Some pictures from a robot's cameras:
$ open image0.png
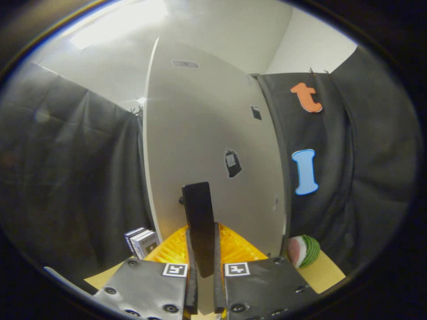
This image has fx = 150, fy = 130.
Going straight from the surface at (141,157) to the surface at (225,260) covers 107.9 cm.
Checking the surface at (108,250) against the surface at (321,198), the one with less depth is the surface at (108,250).
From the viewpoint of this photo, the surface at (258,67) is 195.8 cm away.
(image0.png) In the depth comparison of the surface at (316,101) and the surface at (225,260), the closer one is the surface at (225,260).
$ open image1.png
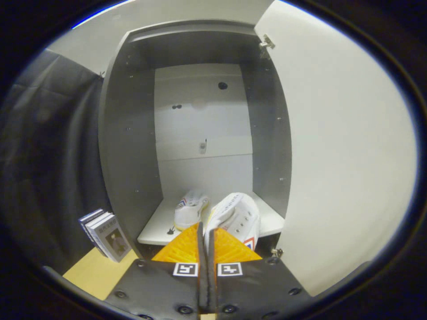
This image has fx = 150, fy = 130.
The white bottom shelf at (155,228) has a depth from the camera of 28.0 cm.
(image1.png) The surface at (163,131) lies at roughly 48.0 cm from the camera.
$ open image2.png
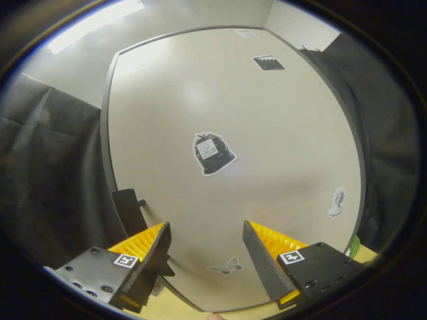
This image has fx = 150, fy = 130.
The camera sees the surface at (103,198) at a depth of 51.6 cm.
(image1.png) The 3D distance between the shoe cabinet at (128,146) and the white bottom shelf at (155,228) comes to 22.1 cm.
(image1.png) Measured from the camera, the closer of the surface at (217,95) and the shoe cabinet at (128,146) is the shoe cabinet at (128,146).
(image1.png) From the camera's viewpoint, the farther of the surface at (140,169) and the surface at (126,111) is the surface at (140,169).
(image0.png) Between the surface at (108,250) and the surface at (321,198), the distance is 136.5 cm.
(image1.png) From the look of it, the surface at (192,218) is 27.5 cm from the camera.
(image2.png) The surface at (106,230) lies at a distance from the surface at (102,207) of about 13.2 cm.
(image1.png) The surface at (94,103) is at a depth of 58.5 cm.
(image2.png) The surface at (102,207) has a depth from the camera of 49.9 cm.
